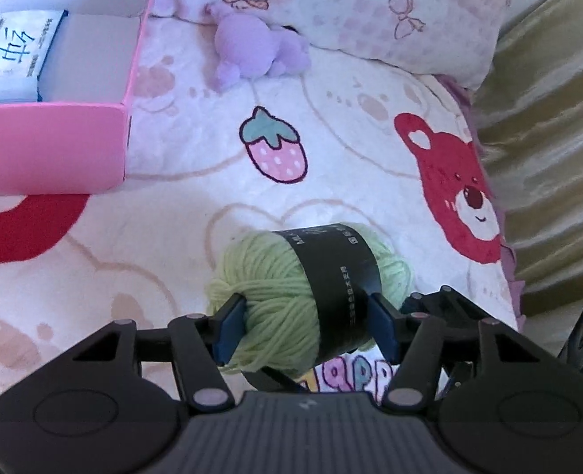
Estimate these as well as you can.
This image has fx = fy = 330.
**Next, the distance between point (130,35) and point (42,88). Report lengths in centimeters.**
10.3 centimeters

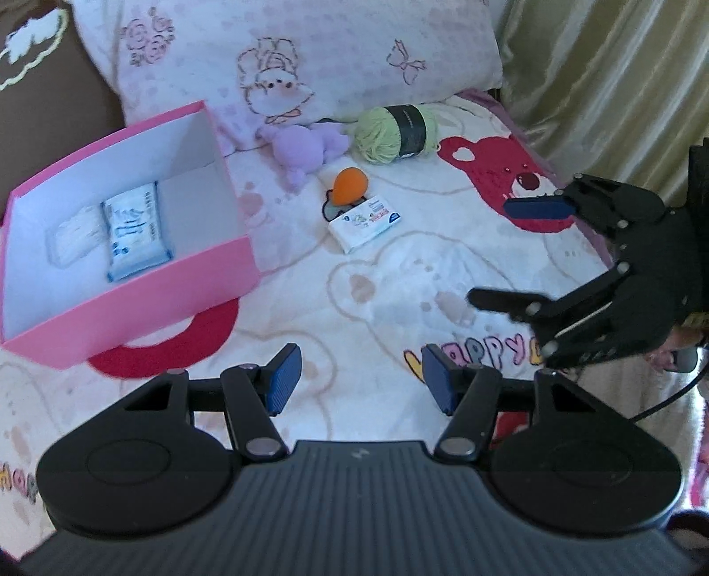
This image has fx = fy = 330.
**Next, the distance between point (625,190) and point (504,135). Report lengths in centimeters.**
39.2 centimeters

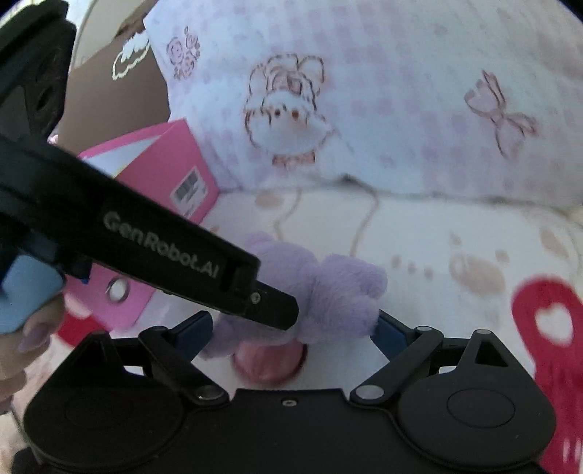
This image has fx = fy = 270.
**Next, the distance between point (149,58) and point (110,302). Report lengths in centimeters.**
41.4 centimeters

